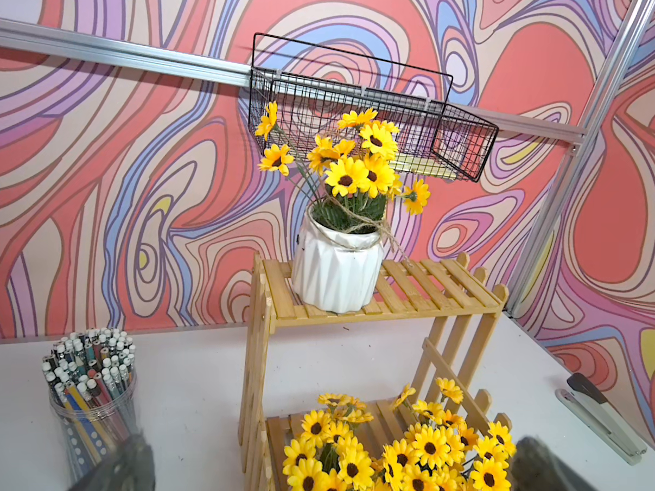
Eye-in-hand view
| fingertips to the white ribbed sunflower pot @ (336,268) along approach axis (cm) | 23.7 |
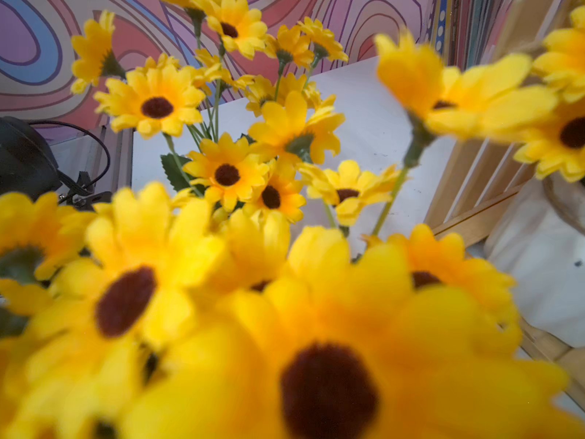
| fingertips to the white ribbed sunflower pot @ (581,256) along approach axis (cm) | 3.2 |
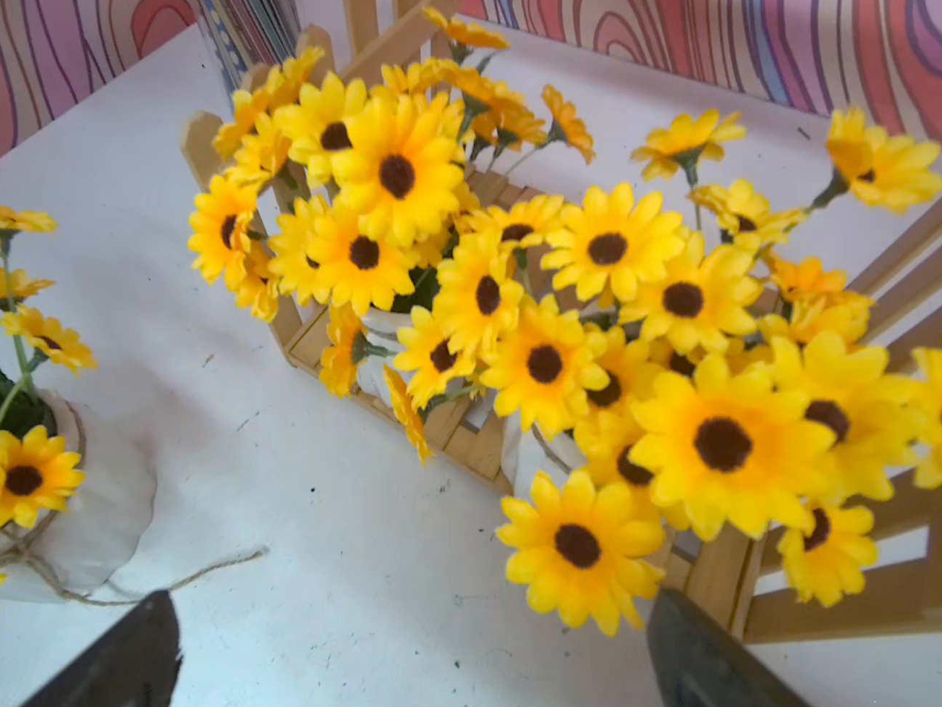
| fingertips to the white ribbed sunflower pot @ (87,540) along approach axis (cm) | 10.9 |
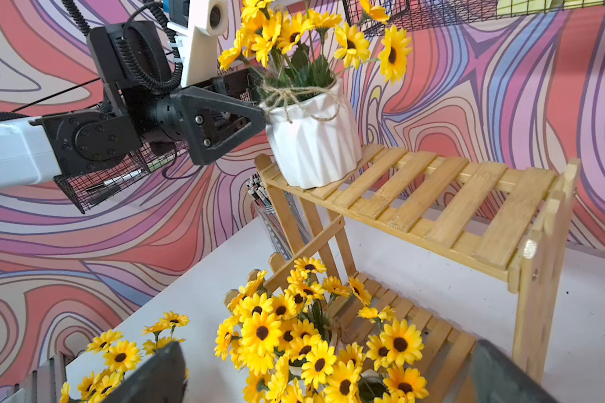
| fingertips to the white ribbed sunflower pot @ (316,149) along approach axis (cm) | 20.2 |
